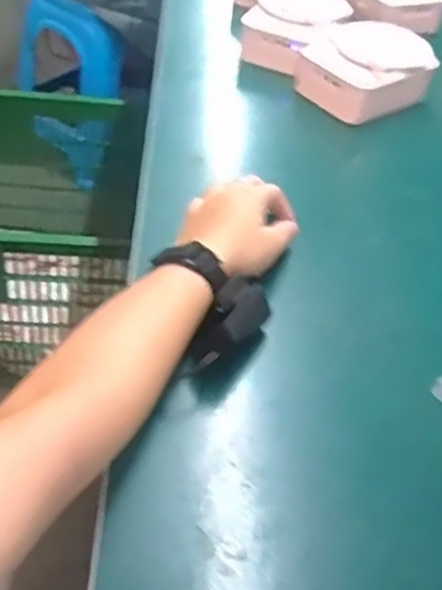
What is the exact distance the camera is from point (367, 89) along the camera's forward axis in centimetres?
73.0

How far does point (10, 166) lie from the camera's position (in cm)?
147.3

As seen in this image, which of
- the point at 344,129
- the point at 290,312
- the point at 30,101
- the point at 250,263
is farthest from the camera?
the point at 30,101

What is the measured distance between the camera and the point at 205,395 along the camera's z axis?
0.454 meters

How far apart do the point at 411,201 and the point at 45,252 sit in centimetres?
62.9

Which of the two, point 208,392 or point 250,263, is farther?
point 250,263

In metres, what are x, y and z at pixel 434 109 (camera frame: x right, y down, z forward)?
(0.235, -0.202, 0.793)

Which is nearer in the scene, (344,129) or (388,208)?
(388,208)

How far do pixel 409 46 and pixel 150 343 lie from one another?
53.7cm

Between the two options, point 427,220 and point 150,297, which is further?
point 427,220

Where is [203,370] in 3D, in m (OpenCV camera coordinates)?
(-0.013, 0.053, 0.445)

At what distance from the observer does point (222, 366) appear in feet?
1.505

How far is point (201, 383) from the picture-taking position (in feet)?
1.474

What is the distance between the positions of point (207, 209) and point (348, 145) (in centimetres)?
26.2

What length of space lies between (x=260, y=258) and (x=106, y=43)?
4.171ft

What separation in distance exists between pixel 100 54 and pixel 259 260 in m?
1.287

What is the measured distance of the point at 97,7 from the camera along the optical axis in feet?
5.125

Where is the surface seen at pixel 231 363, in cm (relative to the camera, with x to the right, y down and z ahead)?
(0.7, 5.0, 46.7)

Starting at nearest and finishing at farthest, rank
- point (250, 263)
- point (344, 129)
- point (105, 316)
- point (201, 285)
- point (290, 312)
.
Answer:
point (105, 316) → point (201, 285) → point (250, 263) → point (290, 312) → point (344, 129)

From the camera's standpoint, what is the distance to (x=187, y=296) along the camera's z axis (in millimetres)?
445

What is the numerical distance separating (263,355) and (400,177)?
0.751ft

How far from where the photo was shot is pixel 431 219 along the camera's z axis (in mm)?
669

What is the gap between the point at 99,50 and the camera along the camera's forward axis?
1.633 m
